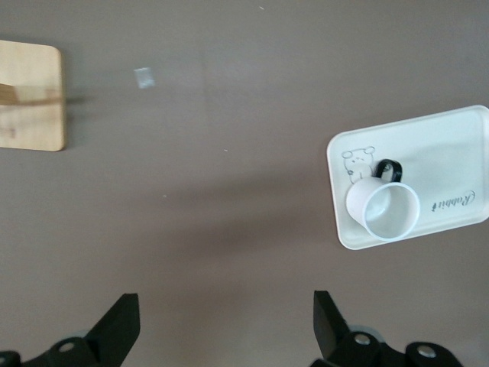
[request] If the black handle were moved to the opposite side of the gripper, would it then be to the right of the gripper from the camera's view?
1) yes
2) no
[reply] 2
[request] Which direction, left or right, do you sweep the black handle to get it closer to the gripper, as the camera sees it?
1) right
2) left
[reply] 2
